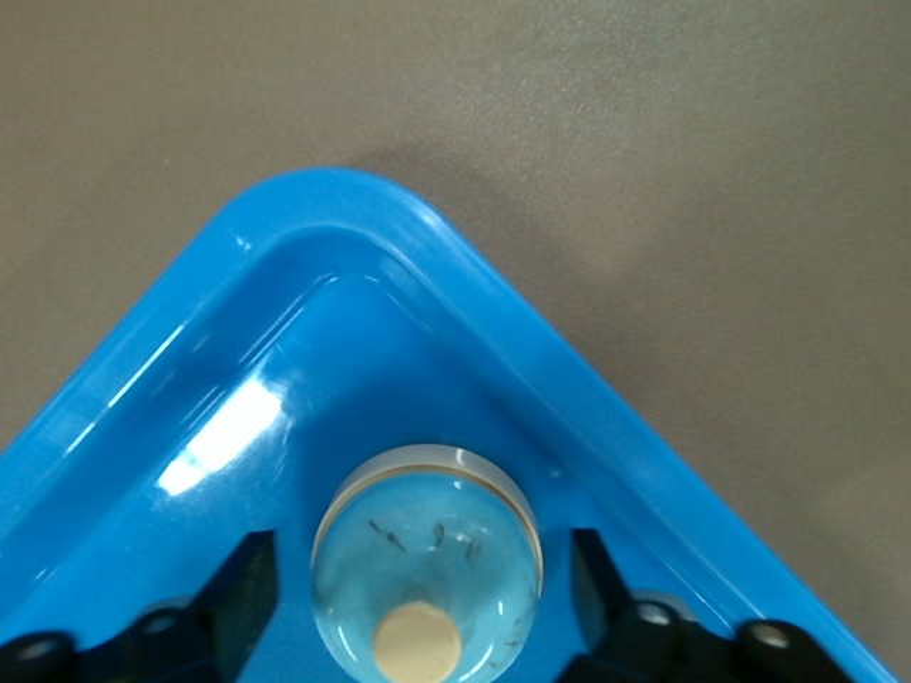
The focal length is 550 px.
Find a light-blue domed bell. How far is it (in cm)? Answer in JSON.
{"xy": [427, 569], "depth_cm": 12.5}
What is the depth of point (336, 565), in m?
0.13
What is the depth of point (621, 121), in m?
0.14
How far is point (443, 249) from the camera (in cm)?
11.7
